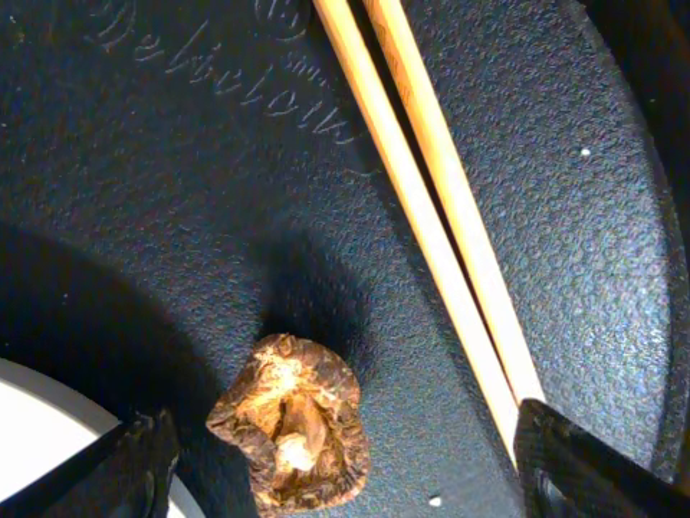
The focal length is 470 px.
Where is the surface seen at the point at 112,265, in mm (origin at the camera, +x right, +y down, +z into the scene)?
(-62, 2, 125)

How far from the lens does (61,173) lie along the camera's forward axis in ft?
0.392

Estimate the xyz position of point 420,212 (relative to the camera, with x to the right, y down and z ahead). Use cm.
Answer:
(1.9, -1.2, 11.8)

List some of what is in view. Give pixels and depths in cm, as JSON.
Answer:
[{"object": "round black tray", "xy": [104, 216], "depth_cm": 12.2}]

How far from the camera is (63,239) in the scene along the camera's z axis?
12.3cm

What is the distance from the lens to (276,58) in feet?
0.374

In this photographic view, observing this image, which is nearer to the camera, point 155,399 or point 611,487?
point 611,487

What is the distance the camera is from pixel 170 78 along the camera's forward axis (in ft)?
0.377

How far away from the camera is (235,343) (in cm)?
12.9

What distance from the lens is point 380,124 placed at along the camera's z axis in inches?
4.52

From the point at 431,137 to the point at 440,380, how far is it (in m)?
0.067

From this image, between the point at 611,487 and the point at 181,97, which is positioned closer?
the point at 611,487

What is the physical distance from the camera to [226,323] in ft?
0.419

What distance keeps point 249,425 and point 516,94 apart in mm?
103

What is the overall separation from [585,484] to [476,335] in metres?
0.057

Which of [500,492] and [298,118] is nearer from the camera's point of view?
[298,118]

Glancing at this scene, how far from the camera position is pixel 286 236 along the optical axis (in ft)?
0.404

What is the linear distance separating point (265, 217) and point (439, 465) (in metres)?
0.088
